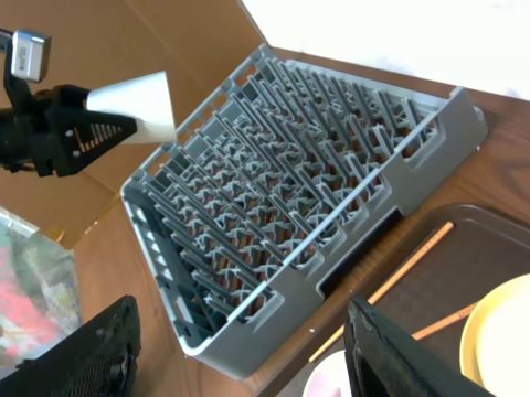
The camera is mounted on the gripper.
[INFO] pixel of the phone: Not in this picture.
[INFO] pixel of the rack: 307,199
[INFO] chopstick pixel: 406,270
